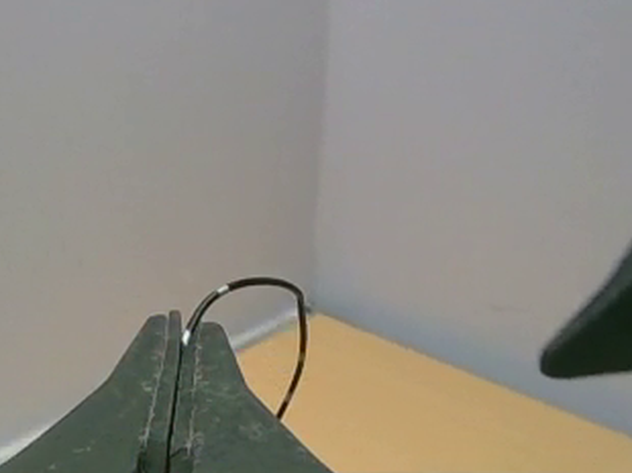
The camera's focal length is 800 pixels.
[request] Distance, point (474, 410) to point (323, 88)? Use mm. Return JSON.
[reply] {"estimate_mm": 425}
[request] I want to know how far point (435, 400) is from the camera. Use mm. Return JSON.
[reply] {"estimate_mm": 867}
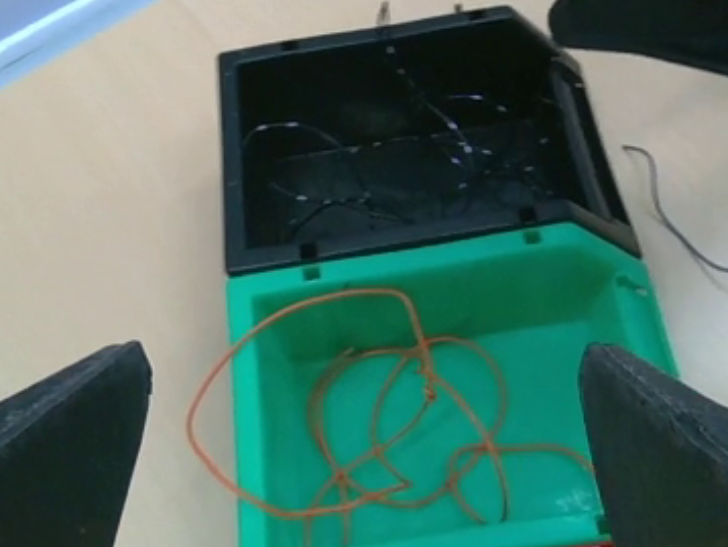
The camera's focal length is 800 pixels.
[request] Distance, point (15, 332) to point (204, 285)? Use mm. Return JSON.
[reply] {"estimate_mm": 96}
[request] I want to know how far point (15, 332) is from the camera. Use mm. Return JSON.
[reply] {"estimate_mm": 401}
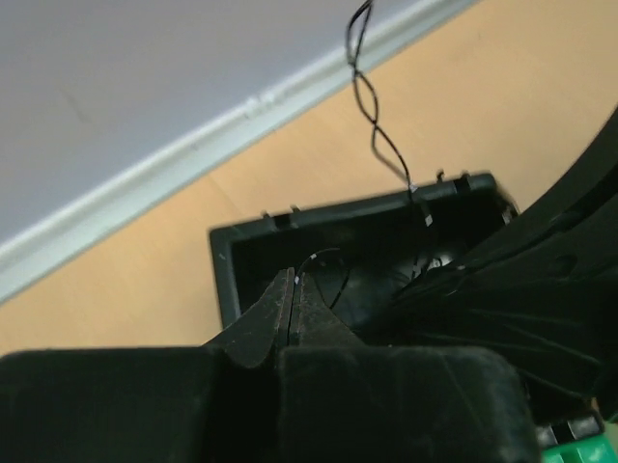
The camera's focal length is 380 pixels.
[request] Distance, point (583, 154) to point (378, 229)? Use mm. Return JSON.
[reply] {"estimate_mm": 88}
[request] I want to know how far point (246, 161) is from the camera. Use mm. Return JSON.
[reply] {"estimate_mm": 267}
